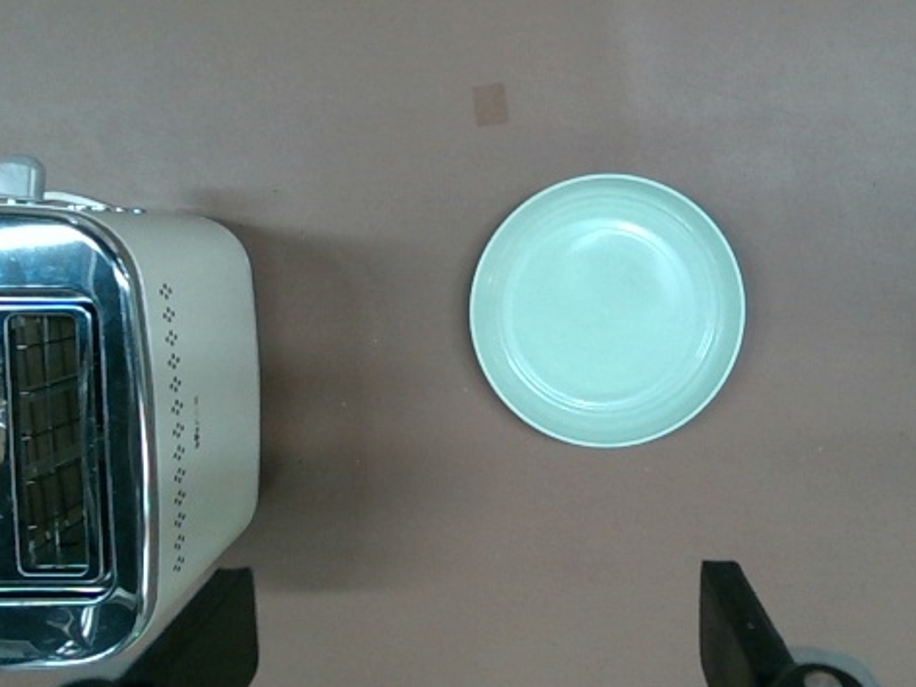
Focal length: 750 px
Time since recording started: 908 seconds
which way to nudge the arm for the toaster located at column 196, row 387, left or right left
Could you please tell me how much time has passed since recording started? 908 seconds have passed since recording started.
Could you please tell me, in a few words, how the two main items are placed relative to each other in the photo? The toaster is left of the plate.
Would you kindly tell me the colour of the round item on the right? It is a pale mint green.
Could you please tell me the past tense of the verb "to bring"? The past tense of "to bring" is "brought".
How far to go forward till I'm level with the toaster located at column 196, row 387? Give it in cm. 28.3 centimeters
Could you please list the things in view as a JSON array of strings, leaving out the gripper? ["toaster", "plate"]
